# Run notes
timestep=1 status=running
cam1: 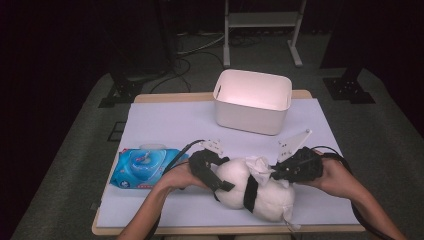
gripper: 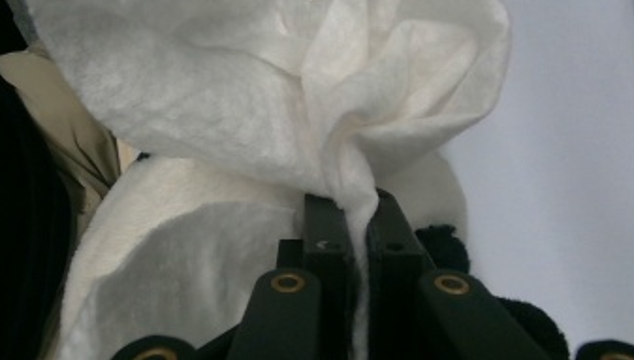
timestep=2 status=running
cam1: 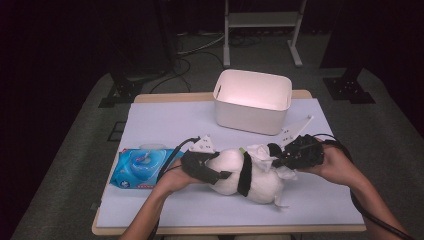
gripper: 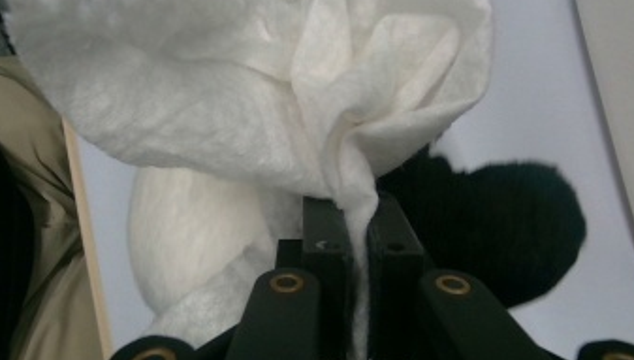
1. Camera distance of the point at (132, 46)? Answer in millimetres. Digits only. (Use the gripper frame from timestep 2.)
94
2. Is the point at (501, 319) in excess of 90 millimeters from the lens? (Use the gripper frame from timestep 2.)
Nope.
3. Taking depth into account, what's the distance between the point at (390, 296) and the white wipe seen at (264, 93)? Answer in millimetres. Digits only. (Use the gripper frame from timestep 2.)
61
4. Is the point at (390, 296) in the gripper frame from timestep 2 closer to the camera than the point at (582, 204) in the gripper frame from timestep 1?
Yep.
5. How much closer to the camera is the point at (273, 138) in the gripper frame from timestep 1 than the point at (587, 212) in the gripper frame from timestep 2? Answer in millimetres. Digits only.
158
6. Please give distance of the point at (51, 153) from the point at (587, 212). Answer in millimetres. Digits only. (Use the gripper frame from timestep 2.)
419
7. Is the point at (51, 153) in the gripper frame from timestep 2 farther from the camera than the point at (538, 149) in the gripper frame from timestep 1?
Yep.
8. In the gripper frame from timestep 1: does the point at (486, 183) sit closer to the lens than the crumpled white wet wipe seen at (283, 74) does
Nope.
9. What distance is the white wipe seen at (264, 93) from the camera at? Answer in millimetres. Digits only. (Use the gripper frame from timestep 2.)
108
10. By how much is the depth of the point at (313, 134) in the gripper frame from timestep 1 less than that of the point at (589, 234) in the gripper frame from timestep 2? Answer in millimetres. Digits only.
151
